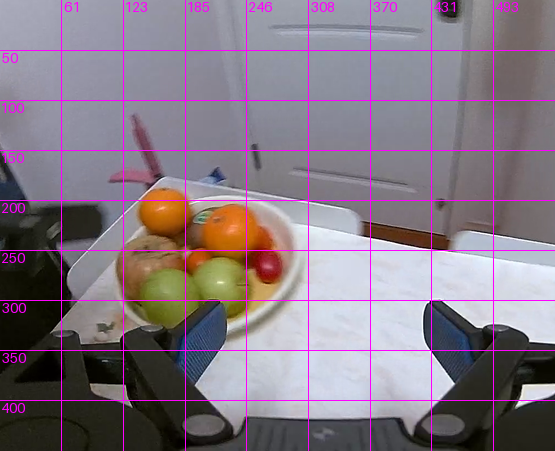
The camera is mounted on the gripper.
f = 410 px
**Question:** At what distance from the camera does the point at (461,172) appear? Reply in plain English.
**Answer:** Maybe 1.213 m.

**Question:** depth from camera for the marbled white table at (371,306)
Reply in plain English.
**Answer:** 0.367 m, roughly.

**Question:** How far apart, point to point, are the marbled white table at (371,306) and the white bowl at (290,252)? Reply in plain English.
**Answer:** Around 0.097 m.

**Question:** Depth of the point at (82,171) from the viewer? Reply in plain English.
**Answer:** Estimated at 0.916 m.

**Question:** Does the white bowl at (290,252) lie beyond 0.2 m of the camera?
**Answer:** yes

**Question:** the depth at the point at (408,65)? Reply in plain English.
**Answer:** Maybe 1.084 m.

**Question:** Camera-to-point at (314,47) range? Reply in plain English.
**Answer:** Looks like 1.179 m.

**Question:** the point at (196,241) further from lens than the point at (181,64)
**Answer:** no

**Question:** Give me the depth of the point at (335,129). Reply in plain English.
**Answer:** Approximately 1.330 m.

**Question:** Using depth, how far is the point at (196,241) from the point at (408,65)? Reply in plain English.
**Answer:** About 0.937 m, straight-line.

